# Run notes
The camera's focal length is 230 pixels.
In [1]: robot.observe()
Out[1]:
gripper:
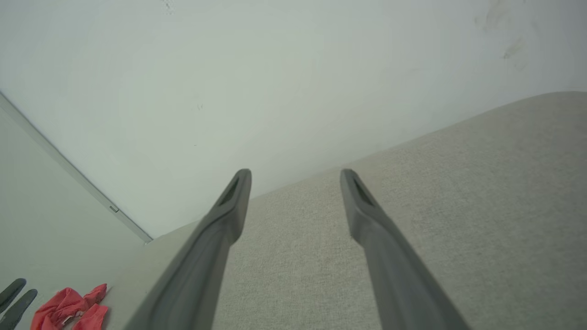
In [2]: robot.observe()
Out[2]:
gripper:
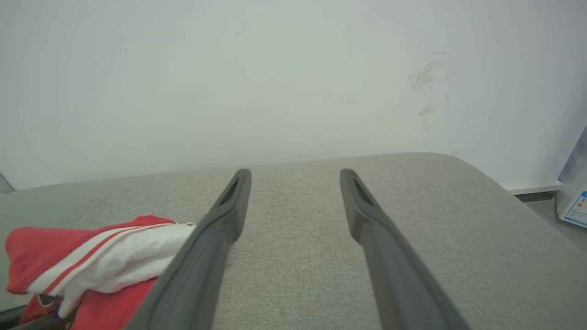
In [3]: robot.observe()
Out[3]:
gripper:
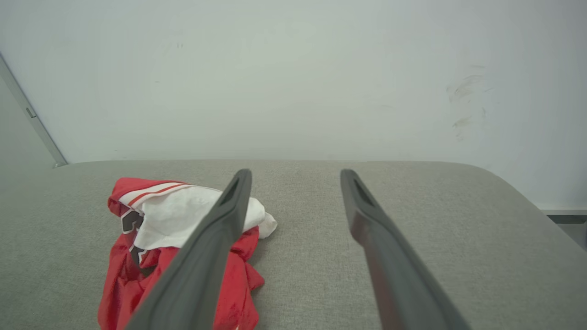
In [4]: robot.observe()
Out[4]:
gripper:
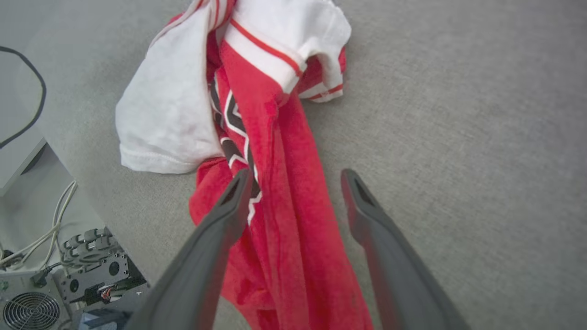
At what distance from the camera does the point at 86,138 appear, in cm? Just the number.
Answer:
23.5
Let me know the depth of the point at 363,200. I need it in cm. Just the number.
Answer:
8.8
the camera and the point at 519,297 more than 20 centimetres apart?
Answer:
No
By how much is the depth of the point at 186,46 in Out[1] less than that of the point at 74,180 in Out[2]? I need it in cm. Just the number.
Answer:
14.1
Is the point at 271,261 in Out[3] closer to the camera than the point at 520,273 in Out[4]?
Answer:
No
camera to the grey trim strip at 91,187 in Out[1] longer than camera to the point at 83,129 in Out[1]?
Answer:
Yes
